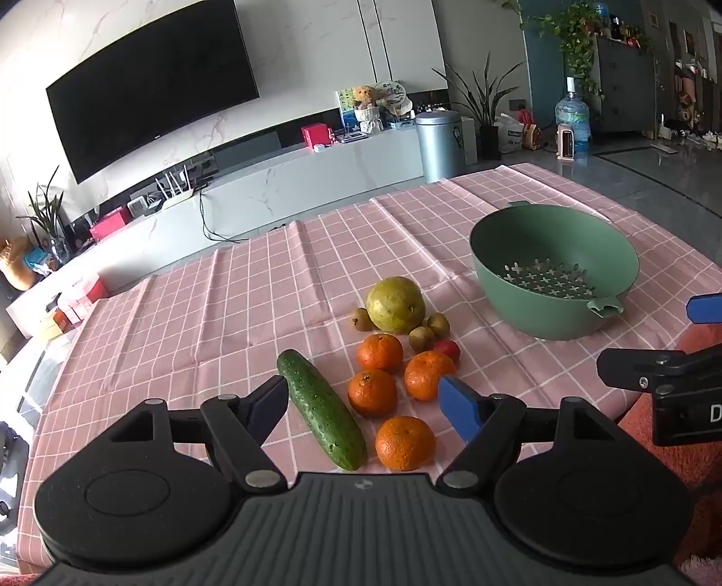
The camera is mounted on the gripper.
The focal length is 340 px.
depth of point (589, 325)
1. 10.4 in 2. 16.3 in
1
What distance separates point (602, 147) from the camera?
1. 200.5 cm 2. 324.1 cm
1
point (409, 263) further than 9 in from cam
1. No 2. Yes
2
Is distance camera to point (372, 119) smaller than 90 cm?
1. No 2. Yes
1
